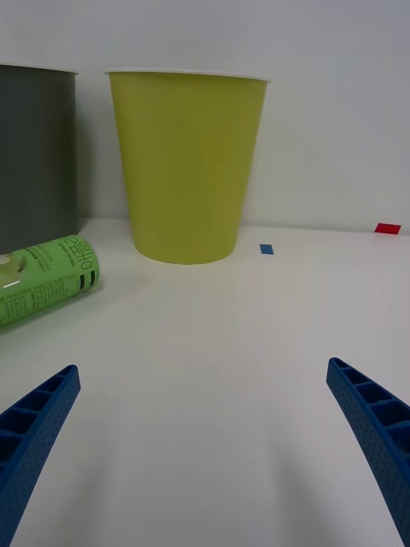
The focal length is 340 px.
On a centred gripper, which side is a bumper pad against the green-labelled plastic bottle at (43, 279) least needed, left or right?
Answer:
right
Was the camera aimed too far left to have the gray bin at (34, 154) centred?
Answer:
no
